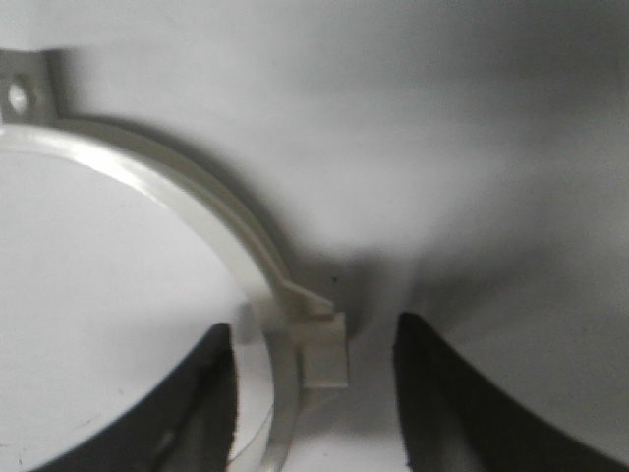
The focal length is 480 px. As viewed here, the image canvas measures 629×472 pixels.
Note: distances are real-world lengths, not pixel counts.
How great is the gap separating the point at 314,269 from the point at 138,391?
0.207 feet

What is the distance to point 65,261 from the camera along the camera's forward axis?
0.13m

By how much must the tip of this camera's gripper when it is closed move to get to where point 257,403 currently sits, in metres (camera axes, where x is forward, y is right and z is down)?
(0.021, -0.018, 0.019)

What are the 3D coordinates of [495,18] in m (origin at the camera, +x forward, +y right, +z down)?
(0.110, 0.042, -0.047)

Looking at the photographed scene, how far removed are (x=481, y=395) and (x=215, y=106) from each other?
84 mm

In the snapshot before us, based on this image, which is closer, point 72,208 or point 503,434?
point 503,434

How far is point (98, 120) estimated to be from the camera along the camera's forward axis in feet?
0.39

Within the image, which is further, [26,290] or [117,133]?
[26,290]

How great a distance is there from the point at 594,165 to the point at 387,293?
0.06m

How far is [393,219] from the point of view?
12.3 cm

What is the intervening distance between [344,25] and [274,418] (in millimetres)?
95

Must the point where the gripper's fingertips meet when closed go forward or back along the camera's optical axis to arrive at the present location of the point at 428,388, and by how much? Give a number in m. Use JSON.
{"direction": "back", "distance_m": 0.029}

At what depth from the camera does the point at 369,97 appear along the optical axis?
116 mm

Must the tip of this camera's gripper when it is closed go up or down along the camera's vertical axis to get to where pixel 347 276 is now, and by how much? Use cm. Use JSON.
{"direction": "up", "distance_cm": 1.8}

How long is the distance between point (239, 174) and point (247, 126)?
0.01 metres

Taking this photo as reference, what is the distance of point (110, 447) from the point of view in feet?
0.22

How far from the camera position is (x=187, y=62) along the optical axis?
0.11m

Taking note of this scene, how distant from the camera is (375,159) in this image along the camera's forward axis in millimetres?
119

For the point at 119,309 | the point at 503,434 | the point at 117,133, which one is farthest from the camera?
the point at 119,309

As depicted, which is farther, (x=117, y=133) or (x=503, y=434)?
(x=117, y=133)

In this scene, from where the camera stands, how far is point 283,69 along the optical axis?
11.5 cm

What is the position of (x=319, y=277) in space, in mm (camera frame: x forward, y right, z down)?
(127, 2, 14)

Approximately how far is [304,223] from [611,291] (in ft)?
0.26

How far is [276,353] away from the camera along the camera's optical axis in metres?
0.11

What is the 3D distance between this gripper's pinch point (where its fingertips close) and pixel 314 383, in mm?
8

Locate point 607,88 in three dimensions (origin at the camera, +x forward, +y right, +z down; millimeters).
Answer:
(113, 69, -32)

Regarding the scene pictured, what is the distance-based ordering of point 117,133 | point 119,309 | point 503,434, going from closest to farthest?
point 503,434, point 117,133, point 119,309
